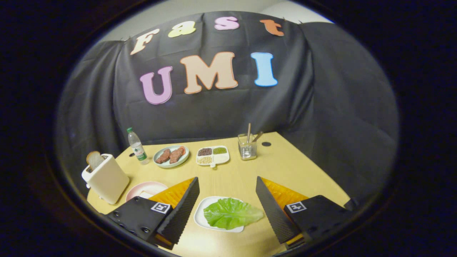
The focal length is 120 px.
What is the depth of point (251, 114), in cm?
84.0
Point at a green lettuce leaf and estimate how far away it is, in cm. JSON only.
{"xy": [230, 213], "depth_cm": 24.5}
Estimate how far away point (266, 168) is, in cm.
44.3
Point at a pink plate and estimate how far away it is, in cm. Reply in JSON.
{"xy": [152, 187], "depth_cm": 32.0}
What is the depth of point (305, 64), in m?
0.619
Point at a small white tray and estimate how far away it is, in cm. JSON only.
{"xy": [221, 158], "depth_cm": 52.3}
